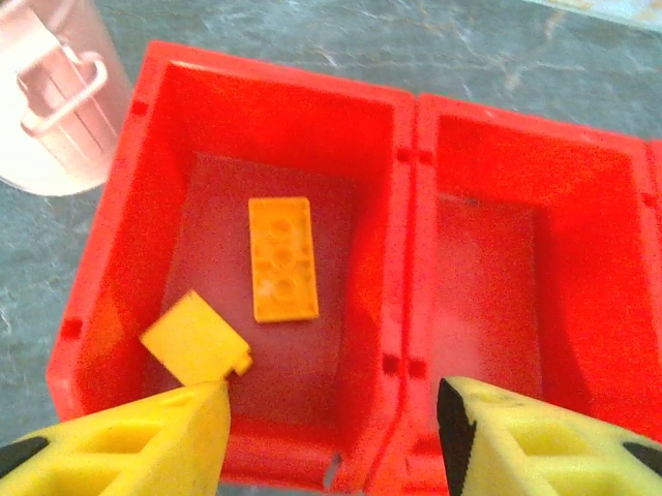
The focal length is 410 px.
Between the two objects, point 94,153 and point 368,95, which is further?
point 94,153

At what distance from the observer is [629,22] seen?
1.132 ft

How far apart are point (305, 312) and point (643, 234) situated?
162mm

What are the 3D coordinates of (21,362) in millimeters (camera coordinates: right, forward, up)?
(-152, 201, -56)

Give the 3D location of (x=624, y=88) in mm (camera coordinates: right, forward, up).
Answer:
(236, 318, 127)

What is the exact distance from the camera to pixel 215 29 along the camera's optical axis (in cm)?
27.5

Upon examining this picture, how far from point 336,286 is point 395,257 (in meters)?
0.075

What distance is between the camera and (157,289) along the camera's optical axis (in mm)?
205

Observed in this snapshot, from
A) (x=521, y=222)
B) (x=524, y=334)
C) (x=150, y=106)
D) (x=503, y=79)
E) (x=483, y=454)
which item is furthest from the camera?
(x=503, y=79)

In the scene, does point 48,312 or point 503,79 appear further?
point 503,79

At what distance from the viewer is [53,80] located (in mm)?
159

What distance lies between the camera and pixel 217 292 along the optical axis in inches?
8.72

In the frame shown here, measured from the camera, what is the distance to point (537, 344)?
24.2 centimetres

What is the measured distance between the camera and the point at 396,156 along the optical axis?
0.178 metres

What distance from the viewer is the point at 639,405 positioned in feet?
0.572

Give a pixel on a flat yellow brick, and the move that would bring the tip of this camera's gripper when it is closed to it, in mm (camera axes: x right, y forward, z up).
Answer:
[282,258], offset (-23, 114, 30)

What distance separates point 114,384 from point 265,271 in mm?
82

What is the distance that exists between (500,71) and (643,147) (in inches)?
5.35
